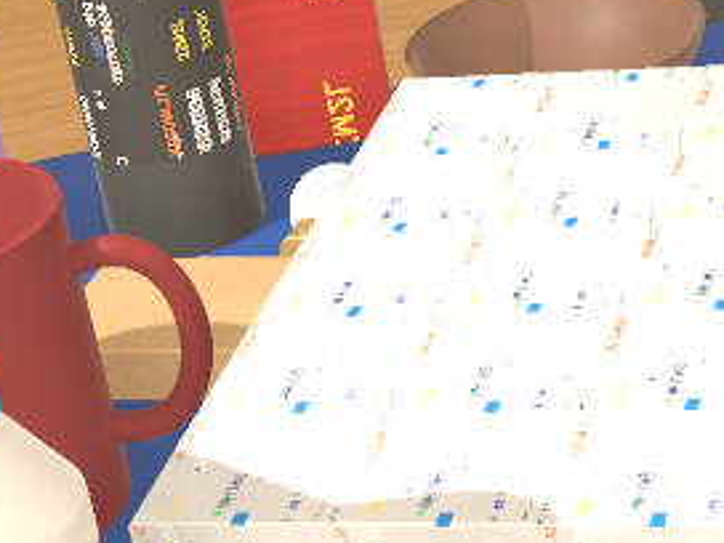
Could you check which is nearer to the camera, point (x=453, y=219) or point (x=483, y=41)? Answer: point (x=453, y=219)
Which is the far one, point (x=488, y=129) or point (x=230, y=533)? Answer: point (x=488, y=129)
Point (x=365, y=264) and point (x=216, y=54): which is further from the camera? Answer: point (x=216, y=54)
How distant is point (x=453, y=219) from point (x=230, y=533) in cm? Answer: about 17.7 centimetres
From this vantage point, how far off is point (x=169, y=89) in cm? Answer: about 92.5 centimetres
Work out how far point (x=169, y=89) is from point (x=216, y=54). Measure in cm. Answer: about 2.3 centimetres
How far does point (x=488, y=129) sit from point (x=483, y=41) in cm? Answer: about 17.8 centimetres
